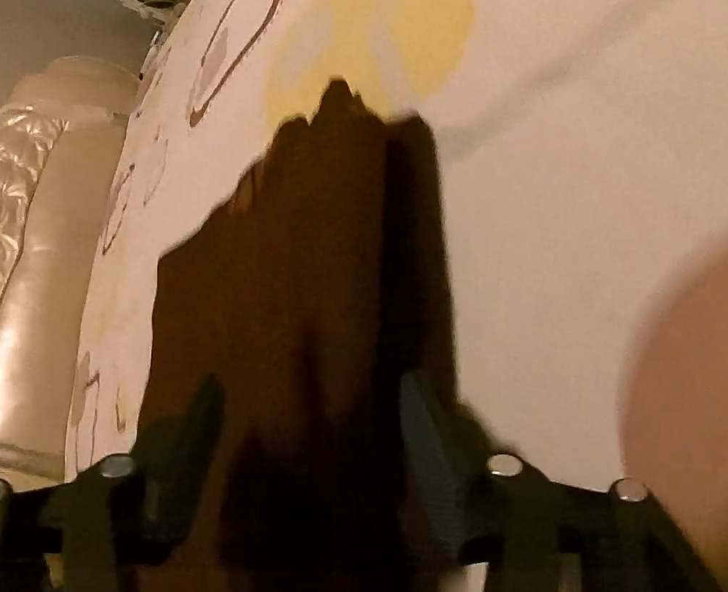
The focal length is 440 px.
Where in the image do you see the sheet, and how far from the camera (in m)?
[566, 129], 0.118 m

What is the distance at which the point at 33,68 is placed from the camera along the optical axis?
1453 mm

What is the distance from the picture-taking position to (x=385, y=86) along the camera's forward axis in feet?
0.647

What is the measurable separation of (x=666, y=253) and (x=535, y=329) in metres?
0.042

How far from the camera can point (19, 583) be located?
4.3 cm

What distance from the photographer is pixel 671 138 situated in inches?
3.58

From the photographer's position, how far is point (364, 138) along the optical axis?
158 mm

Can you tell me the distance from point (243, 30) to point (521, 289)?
0.498 m

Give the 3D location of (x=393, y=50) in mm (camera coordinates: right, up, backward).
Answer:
(18, 122, -198)

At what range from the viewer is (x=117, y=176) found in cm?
123.2

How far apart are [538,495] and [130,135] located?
60.07 inches

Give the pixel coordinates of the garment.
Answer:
(306,266)

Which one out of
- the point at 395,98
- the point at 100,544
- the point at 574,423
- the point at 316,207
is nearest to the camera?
the point at 100,544

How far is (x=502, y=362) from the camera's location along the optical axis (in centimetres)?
12.3

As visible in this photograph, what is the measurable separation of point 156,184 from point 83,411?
1.694 ft

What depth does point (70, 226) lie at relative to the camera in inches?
45.10

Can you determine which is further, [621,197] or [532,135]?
[532,135]

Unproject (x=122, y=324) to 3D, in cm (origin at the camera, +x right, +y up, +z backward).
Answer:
(-36.4, -4.7, -60.3)

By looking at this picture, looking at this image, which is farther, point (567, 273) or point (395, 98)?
point (395, 98)
